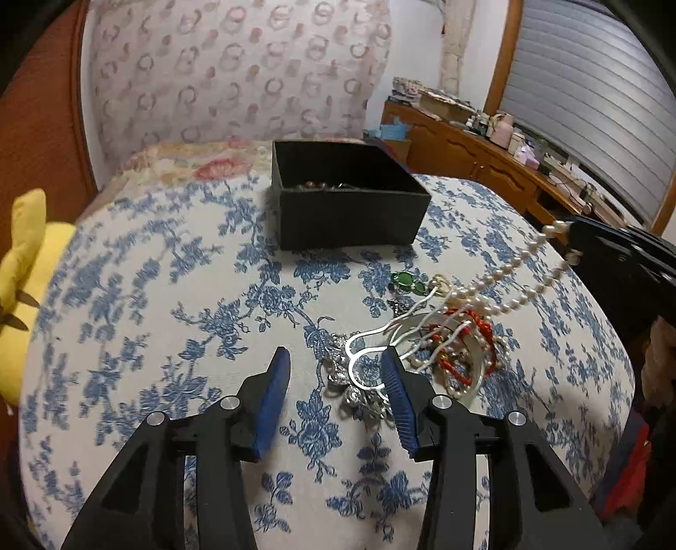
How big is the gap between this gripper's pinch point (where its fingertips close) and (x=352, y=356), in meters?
0.03

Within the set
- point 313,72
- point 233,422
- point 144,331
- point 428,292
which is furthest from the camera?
point 313,72

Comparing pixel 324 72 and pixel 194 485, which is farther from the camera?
pixel 324 72

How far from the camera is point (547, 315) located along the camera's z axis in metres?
0.21

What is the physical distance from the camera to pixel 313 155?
0.27 metres

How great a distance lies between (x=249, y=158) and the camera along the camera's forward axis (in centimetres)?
101.3

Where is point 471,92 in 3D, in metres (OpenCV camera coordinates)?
(1.056, -1.545, 1.420)

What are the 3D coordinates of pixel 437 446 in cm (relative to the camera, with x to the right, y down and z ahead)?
(2.9, 4.7, 6.3)

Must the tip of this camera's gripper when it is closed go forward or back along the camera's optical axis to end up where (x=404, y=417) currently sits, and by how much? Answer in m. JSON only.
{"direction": "back", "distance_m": 0.051}

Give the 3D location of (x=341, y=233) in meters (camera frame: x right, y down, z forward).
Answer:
(0.003, -0.045, 0.212)

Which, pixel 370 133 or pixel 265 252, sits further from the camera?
pixel 370 133

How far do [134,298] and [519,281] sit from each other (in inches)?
14.65

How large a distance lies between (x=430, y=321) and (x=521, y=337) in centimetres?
10.5

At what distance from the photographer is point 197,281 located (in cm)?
17.7

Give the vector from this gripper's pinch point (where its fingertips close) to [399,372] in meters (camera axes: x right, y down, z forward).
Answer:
(0.025, -0.001, -0.031)

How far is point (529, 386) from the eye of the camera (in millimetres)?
154

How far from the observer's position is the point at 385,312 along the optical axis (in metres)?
0.18

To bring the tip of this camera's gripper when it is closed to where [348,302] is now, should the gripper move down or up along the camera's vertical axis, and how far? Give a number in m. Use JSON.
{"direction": "up", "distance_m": 0.024}

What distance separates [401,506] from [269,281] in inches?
6.73

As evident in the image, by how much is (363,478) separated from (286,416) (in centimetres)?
5.3

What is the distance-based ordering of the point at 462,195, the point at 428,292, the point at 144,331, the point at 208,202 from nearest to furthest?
the point at 144,331 < the point at 428,292 < the point at 208,202 < the point at 462,195

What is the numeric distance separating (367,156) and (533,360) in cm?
28.0

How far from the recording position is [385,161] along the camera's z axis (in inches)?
10.59

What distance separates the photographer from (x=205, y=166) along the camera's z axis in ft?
3.06

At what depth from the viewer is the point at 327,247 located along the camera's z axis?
0.724 ft

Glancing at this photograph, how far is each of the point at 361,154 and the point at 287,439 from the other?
292 millimetres

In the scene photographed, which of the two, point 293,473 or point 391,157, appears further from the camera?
point 391,157
